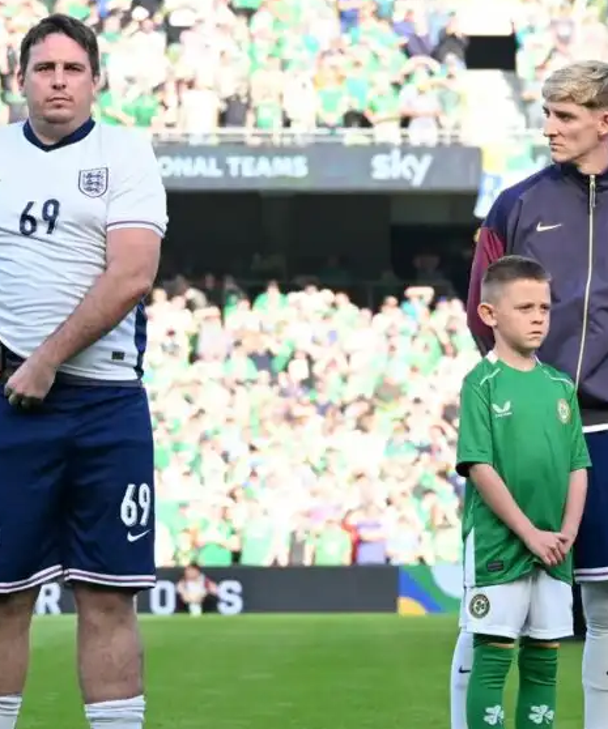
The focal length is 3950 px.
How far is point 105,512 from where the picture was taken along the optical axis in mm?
10095

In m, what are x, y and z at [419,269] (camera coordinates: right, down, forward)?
(1.33, -1.09, 45.53)

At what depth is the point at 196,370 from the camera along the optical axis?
39471 mm

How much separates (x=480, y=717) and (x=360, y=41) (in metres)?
32.1

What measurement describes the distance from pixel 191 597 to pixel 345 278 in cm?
1189

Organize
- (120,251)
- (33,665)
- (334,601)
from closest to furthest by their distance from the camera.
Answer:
(120,251) → (33,665) → (334,601)

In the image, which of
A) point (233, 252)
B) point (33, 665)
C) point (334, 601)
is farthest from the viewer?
point (233, 252)

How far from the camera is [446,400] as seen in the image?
39.4 metres

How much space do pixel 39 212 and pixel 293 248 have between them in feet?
123

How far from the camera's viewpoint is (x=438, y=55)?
42776 mm

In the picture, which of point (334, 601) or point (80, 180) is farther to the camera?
point (334, 601)

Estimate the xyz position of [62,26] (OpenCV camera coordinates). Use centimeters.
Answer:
(-63, -88, 1031)

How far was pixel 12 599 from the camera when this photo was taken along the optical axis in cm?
1019

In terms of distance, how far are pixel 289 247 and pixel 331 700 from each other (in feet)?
95.9

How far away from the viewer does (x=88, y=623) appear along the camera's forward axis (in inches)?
403

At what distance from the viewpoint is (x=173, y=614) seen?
33004 millimetres

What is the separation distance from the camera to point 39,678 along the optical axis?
20989mm

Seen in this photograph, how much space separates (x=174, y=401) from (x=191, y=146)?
110 inches

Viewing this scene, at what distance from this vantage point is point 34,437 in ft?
33.2

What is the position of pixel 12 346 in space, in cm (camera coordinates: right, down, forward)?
(-76, -5, 1024)

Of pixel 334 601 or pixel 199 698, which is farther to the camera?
pixel 334 601

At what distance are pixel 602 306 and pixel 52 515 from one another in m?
1.92
